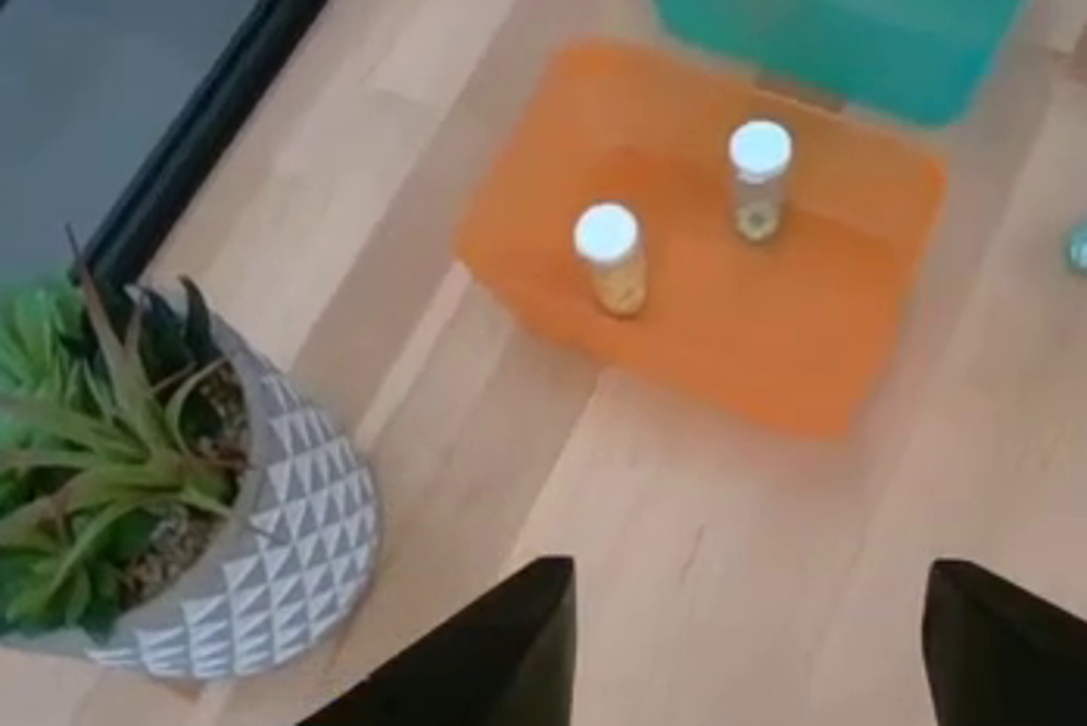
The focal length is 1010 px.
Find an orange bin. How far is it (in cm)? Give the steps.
Position in the image: (761, 331)
Edge pixels: (499, 156), (902, 307)
Size in the image = sqrt((902 - 499)^2 + (307 - 156)^2) = 430 px
Physical size: about 19.7 cm
Depth = focal length * physical size / size in the image = 1010 * 19.7 / 430 = 46.3 cm
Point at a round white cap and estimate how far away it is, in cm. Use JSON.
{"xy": [761, 141], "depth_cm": 43.4}
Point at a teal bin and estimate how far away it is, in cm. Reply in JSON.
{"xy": [886, 26], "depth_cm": 45.0}
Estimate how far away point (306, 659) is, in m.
0.443
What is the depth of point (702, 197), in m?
0.499
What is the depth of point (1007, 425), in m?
0.452
